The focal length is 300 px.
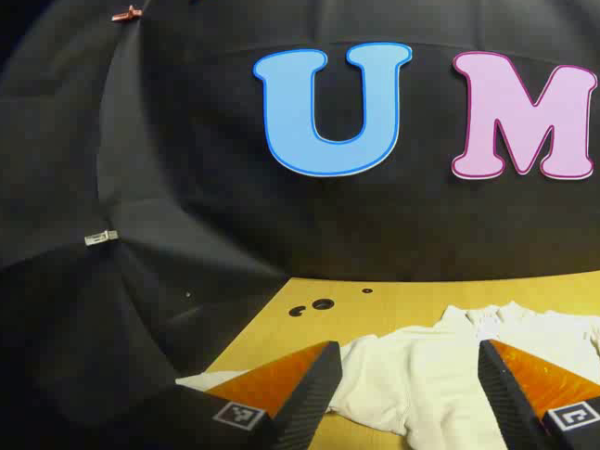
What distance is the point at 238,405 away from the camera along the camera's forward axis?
3.51 inches

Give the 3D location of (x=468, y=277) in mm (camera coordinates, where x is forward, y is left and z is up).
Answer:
(665, -425, -164)

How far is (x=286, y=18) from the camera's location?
1.719 ft

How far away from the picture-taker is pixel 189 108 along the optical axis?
68.9cm

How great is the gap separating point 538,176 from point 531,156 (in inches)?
2.38

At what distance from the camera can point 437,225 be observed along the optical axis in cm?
62.4

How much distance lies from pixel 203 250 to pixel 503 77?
900mm

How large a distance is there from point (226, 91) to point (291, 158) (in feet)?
0.838

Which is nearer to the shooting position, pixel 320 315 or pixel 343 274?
pixel 320 315

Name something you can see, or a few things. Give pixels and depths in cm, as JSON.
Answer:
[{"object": "bench", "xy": [374, 303], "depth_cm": 67.3}]

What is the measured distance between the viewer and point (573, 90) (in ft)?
1.188

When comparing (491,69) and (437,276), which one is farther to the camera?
(437,276)

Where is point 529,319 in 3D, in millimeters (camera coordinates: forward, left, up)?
(439, -441, -234)

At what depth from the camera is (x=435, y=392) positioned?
1.146 ft

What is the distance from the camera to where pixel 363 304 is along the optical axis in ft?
2.230

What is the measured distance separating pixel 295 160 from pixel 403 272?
419 millimetres

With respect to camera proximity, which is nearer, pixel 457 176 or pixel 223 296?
pixel 457 176

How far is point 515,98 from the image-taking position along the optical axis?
1.407 feet
